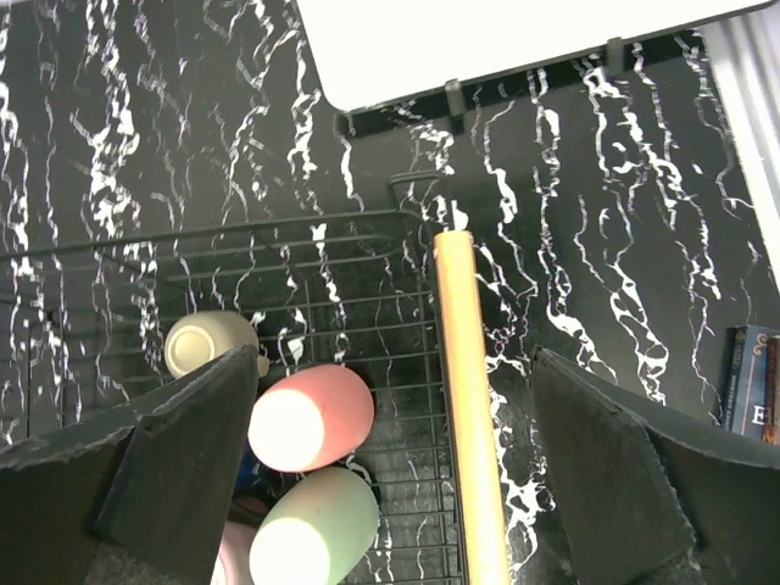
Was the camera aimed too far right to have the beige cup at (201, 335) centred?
yes
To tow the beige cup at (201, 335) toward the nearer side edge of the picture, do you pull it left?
yes
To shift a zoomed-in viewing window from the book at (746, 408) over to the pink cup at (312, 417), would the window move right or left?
left
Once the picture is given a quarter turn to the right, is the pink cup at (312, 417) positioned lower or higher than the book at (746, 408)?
higher
